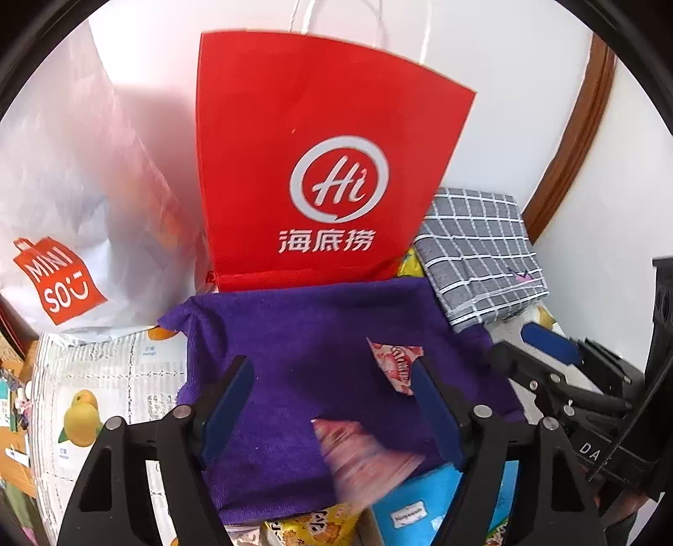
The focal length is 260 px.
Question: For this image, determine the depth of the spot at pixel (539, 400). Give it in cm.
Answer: I'd say 9.5 centimeters.

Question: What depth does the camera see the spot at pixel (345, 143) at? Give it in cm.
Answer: About 17.1 centimeters.

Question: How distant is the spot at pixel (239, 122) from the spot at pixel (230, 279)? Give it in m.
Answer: About 0.159 meters.

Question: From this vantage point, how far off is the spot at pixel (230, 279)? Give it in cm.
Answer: Looks like 25.1 centimeters.

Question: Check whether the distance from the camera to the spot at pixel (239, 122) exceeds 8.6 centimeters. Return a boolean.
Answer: True

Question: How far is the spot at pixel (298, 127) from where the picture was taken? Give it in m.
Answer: I'd estimate 0.152 meters.

